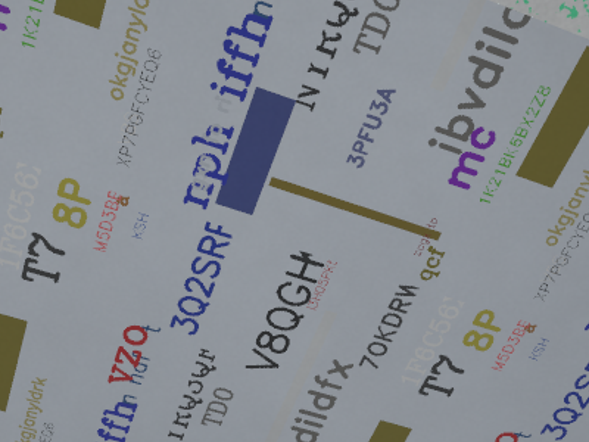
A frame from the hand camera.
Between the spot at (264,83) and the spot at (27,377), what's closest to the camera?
The spot at (264,83)
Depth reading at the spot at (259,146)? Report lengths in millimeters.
Approx. 141 millimetres
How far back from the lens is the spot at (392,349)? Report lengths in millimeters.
Approx. 162 millimetres
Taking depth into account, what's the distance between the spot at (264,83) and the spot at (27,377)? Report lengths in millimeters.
Approx. 82 millimetres
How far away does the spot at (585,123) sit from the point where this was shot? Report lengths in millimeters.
Approx. 142 millimetres
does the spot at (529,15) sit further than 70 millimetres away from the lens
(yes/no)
Yes
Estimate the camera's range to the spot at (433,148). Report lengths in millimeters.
Approx. 142 millimetres
